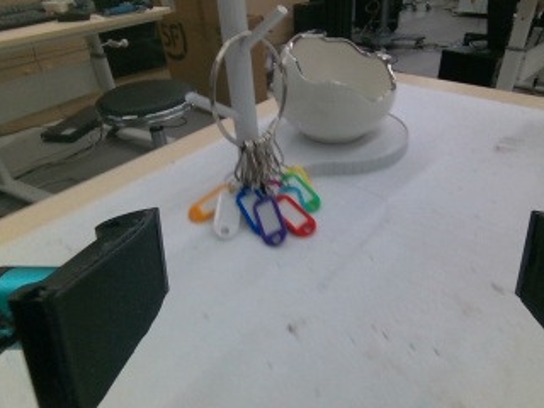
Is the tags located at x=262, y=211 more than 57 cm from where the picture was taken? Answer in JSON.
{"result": false}
